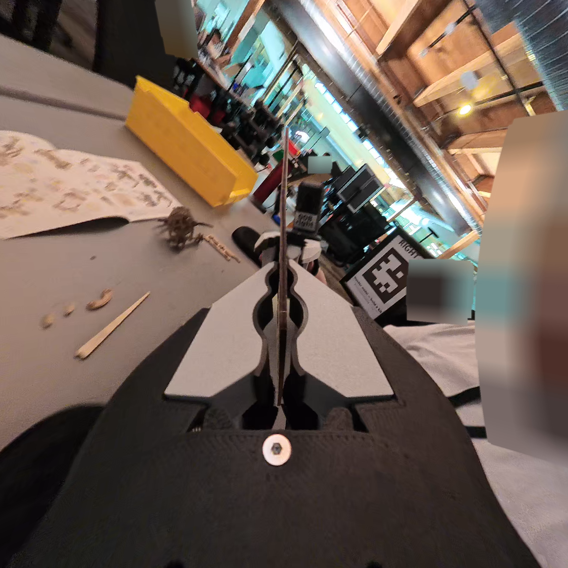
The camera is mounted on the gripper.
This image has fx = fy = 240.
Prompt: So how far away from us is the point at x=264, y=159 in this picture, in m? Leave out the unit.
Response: 1.367

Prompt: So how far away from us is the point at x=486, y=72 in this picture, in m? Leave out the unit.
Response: 3.149

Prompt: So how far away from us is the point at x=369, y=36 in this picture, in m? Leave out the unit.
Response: 4.652

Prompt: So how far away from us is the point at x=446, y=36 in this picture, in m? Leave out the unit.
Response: 3.583

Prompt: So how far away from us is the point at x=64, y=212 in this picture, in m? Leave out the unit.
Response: 0.274

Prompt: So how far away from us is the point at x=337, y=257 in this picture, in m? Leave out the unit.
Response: 2.512

